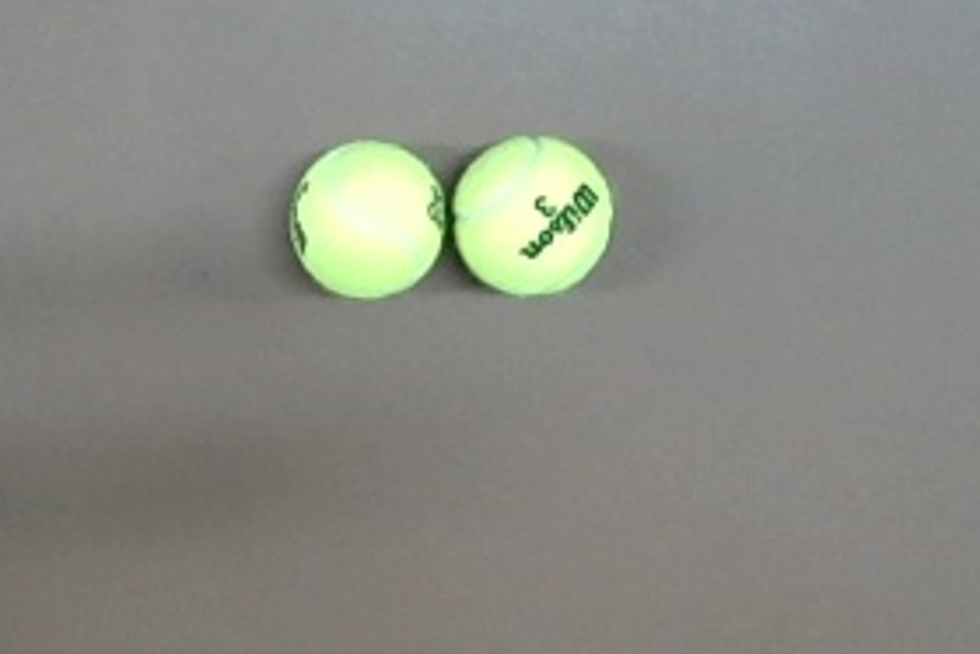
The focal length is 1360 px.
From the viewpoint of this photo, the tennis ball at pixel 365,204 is 22 inches away.
